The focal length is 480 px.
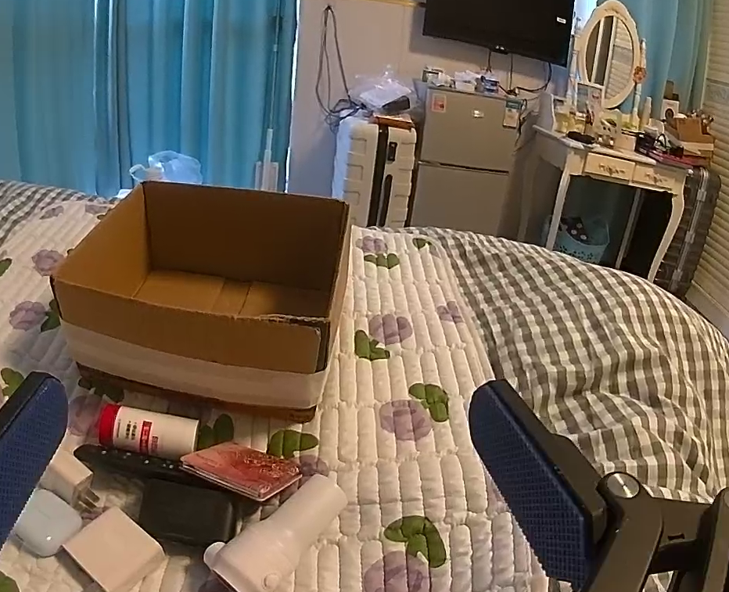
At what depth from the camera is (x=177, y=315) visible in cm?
31.6

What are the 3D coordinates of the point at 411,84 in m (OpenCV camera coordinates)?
(0.226, -0.880, 1.899)

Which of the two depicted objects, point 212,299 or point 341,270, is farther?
point 212,299

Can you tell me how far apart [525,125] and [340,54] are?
2.988 ft

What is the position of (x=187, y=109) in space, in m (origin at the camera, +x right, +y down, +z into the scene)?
(-0.827, -0.884, 2.062)

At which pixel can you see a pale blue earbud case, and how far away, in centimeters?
(47, 522), 25.9 centimeters

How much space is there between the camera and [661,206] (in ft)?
6.723

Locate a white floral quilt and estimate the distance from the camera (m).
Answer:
(396, 464), 0.348 m

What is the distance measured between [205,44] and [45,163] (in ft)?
3.069

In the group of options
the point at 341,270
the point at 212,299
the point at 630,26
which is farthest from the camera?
the point at 630,26

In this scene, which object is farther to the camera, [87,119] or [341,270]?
[87,119]

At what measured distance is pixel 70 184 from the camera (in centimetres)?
178.1

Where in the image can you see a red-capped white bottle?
(146, 429)

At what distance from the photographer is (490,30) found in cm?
188.6

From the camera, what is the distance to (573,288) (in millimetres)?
505

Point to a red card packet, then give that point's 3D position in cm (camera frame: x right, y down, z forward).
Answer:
(243, 470), at (-8.0, 12.4, 31.7)

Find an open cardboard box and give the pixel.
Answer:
(206,306)

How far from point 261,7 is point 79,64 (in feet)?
2.871

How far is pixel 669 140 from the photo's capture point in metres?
1.874

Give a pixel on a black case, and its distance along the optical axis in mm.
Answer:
(188, 510), 287 mm

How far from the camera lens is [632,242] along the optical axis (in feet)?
7.641

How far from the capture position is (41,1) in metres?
1.215

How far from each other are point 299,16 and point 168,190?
1.815m
